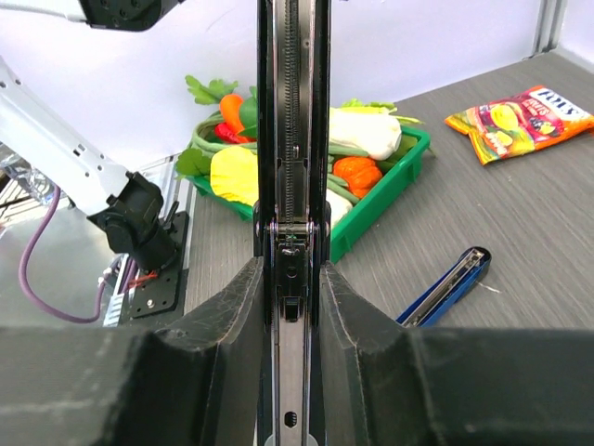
Is the point at [230, 200] at less than 40 inches from the camera?
a. No
b. Yes
Answer: b
How far is the point at [415, 236] from where the picture was taken?
a. 18.4 inches
b. 10.3 inches
Answer: a
Quick one: depth of the point at [234, 165]?
a. 10.0 inches
b. 75.8 inches
c. 38.6 inches
d. 19.6 inches
Answer: d
Estimate the camera's range to the point at [530, 100].
a. 13.2 inches
b. 21.2 inches
Answer: b
Which object has the greater depth, the point at [344, 80] or the point at [189, 308]?
a. the point at [344, 80]
b. the point at [189, 308]
Answer: a
Depth estimate for the point at [561, 402], please.
a. 1.2 inches
b. 0.7 inches
c. 2.0 inches
Answer: a
